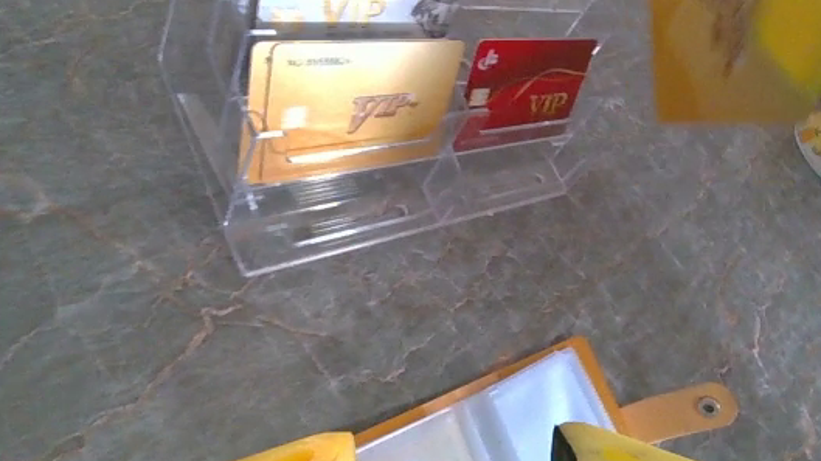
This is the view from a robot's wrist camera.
Would sliding the red card @ <525, 81> rightward in the image start closing the horizontal gap to the gold credit card @ <346, 104>?
no
Would a small move of the gripper to the camera's left take it farther from the gold credit card @ <346, 104>?
no
